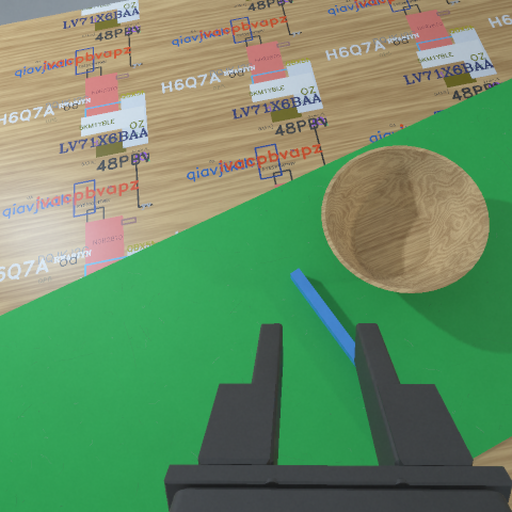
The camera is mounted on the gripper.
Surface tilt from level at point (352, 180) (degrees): 62
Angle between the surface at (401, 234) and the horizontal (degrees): 0
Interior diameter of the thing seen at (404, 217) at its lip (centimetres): 11
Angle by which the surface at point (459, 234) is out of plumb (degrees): 30
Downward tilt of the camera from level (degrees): 67
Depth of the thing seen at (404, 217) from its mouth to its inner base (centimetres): 4
